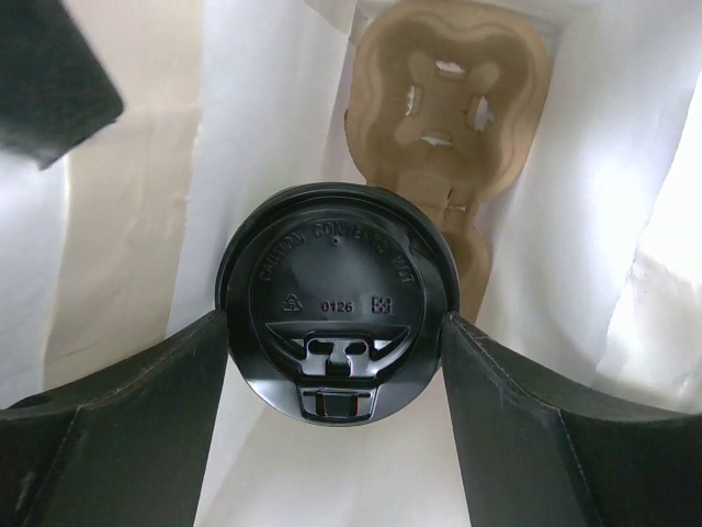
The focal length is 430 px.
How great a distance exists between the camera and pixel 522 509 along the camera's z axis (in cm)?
7.9

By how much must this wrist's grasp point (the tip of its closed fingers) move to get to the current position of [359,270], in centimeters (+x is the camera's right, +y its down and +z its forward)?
(0.8, -1.8, -0.4)

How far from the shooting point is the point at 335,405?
0.468ft

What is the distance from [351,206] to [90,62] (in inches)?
3.69

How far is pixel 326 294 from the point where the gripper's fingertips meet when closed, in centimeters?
1.1

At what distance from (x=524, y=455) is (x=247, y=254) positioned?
104 millimetres

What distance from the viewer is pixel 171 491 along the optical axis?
10.0 cm

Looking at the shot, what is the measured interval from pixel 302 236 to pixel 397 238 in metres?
0.032

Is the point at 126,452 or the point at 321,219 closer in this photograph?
the point at 126,452

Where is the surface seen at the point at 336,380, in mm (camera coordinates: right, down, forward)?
(-6, 37, 143)

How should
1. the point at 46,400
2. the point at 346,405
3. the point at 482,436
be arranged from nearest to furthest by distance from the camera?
1. the point at 46,400
2. the point at 482,436
3. the point at 346,405

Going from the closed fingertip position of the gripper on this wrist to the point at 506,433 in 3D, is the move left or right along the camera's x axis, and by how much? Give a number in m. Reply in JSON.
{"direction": "right", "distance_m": 0.037}

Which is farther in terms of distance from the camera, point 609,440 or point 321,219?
point 321,219

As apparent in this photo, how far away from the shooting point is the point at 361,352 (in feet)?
0.470

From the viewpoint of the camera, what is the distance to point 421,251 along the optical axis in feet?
0.477

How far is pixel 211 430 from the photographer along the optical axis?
0.127m

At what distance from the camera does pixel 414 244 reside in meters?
0.145

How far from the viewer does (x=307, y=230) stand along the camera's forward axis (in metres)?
0.145

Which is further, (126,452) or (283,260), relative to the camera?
(283,260)

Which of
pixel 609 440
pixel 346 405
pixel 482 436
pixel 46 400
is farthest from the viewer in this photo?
pixel 346 405

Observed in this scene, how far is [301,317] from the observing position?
145 mm

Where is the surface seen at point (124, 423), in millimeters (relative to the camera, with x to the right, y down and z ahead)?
(-43, 29, 80)

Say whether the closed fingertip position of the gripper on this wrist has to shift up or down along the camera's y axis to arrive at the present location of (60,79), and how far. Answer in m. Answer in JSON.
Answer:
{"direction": "up", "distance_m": 0.042}

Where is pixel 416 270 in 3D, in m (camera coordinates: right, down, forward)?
(0.021, 0.001, 0.144)

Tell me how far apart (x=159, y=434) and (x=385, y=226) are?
0.089m

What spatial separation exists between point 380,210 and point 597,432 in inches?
3.99
